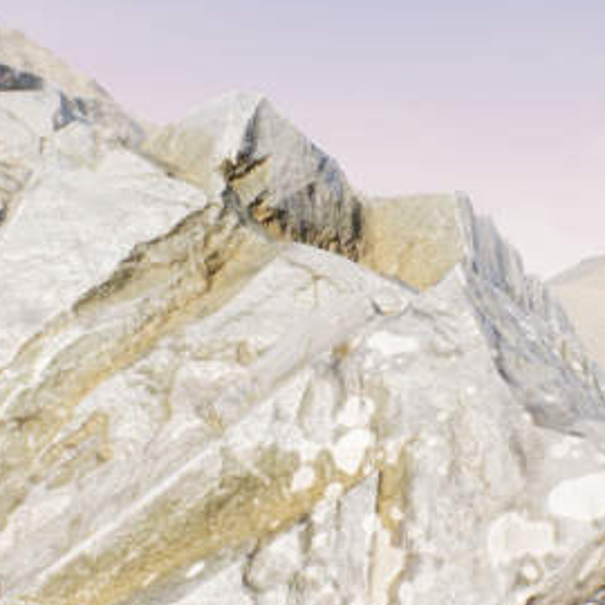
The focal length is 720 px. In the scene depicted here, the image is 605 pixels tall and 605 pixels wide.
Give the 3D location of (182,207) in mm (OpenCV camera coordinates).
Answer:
(-2626, -2152, 16533)

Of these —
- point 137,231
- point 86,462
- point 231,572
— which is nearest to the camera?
point 231,572

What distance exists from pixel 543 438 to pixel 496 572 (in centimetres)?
169

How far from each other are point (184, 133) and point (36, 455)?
949 cm

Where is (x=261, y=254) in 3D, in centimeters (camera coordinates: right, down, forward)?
(-85, -108, 1630)

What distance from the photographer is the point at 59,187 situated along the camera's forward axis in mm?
17175

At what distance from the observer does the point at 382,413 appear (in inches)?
345

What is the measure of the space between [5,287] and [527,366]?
35.6 feet

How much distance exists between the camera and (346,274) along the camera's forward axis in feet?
48.9

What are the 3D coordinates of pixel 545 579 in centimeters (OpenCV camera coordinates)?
(229, 258, 650)

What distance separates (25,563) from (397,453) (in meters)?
6.45

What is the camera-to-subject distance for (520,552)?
680 centimetres

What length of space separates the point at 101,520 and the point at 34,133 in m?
16.0

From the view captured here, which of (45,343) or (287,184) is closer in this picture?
(45,343)

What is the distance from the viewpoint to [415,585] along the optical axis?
6.80 meters

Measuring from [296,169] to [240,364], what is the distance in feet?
22.7

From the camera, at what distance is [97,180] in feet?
56.7

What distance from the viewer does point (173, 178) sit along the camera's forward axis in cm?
1722

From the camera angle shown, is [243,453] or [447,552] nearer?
[447,552]

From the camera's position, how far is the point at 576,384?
10647 mm

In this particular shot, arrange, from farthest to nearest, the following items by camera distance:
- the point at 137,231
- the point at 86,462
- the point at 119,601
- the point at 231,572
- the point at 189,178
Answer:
the point at 189,178 → the point at 137,231 → the point at 86,462 → the point at 119,601 → the point at 231,572

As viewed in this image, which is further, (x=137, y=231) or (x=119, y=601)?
(x=137, y=231)

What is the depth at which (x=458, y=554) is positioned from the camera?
692 cm
